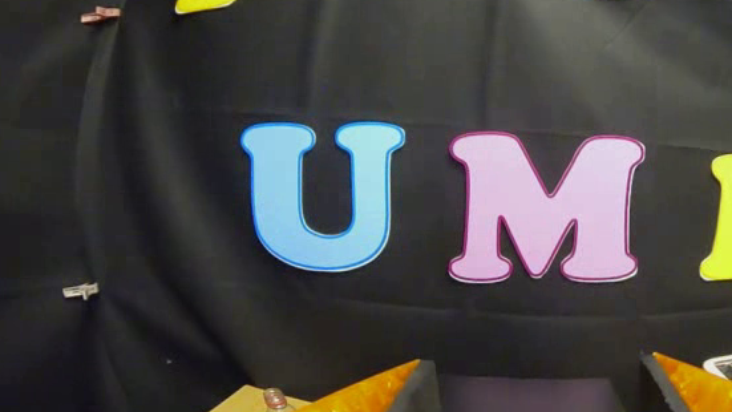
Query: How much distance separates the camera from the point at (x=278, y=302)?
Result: Somewhere near 86.7 centimeters.
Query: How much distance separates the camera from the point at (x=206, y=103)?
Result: Somewhere near 86.4 centimeters.
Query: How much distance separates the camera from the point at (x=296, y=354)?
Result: Somewhere near 87.5 centimeters.
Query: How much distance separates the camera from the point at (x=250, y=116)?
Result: Somewhere near 83.5 centimeters.
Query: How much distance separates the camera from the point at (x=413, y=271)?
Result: Somewhere near 77.6 centimeters.
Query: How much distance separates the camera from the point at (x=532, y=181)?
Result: Somewhere near 69.7 centimeters.
